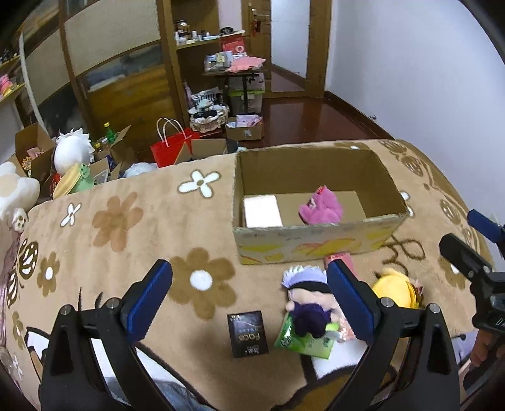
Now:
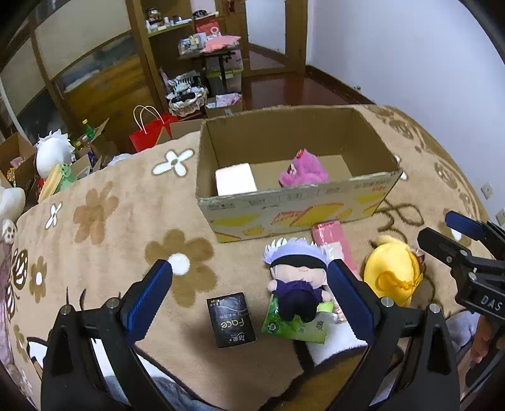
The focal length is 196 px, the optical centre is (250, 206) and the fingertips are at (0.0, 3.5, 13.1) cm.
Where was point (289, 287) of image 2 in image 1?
[304, 308]
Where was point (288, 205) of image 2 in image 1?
[309, 238]
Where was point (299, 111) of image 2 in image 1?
[323, 150]
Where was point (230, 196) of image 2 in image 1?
[264, 228]
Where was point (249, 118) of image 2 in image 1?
[279, 152]
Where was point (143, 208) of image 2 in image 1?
[168, 224]
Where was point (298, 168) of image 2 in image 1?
[317, 203]
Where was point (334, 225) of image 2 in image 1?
[344, 256]
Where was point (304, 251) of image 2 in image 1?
[318, 278]
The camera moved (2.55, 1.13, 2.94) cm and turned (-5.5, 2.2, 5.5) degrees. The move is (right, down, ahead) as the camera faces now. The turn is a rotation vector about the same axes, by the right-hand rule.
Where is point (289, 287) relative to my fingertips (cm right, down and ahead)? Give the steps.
Match in image 1: (304, 308)
Lens distortion: too large to triangulate
Depth ≈ 17.8 cm
Right of the camera ≈ 3.9 cm
Down from the camera ≈ 7.9 cm
Offset = (right, down, depth) - fingertips = (3.9, 7.9, 17.8) - (0.0, 3.5, 13.1) = (3.9, 4.4, 4.7) cm
Between the fingers? no
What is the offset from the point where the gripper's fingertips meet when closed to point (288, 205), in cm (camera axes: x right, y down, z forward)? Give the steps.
Match in image 1: (309, 238)
Lens distortion: too large to triangulate
Depth ≈ 20.2 cm
Right of the camera = (x - centre x) × depth / focal length = (288 - 250) × 20.2 / 196 = 3.9 cm
Down from the camera = (y - centre y) × depth / focal length = (205 - 206) × 20.2 / 196 = -0.1 cm
Offset = (right, down, depth) - fingertips = (3.9, -0.1, 20.2) - (0.0, 3.5, 13.1) = (3.9, -3.6, 7.1) cm
Between the fingers? no
